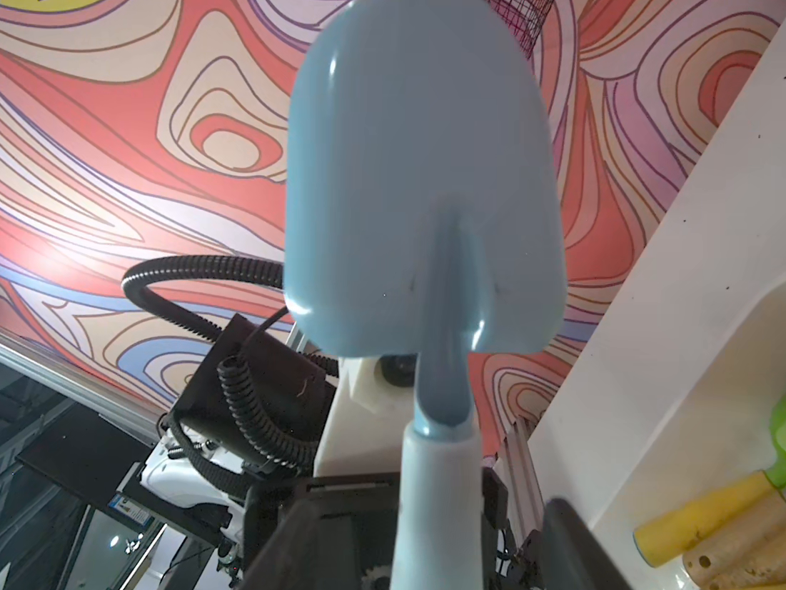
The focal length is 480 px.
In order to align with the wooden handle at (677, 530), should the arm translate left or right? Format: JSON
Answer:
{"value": "right"}
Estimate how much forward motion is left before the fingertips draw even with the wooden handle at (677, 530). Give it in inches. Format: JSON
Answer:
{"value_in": 6}
